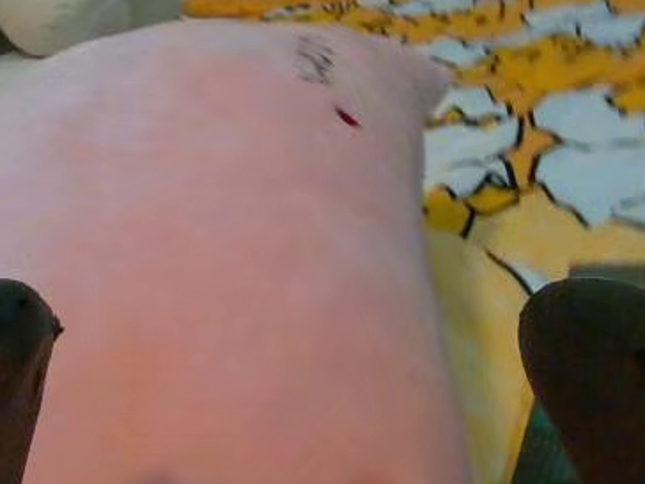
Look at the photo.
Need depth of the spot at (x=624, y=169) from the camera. About 0.512 m
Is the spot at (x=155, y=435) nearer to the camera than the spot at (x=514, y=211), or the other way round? The spot at (x=155, y=435)
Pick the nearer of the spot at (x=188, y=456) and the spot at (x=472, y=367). The spot at (x=188, y=456)
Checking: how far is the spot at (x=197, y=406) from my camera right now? About 0.135 m
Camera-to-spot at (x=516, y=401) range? About 0.286 m
